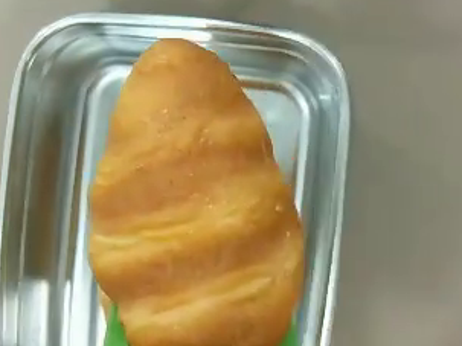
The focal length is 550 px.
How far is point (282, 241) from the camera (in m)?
0.116
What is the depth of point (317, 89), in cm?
22.4
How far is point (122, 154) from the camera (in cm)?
11.8
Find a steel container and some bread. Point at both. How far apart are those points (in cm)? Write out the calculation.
Steel container: at (31, 229), depth: about 22.1 cm
Bread: at (189, 229), depth: about 11.3 cm
Offset across the image: about 7.5 cm
Depth offset = 22.1 - 11.3 = 10.8 cm
Total distance = sqrt(offset across the image^2 + depth offset^2) = sqrt(7.5^2 + 10.8^2) = 13.1 cm
